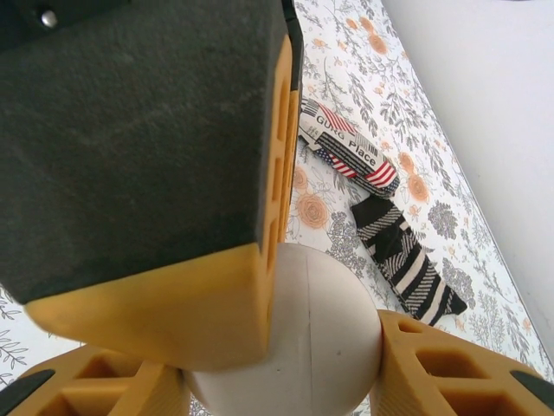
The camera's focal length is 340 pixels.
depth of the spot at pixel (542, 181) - 517 mm
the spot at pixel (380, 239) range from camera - 402 mm
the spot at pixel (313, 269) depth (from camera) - 78 mm
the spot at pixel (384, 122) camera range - 502 mm
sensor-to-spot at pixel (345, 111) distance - 468 mm
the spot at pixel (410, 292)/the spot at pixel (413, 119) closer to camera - The spot at pixel (410, 292)
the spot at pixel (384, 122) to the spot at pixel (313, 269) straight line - 470 mm
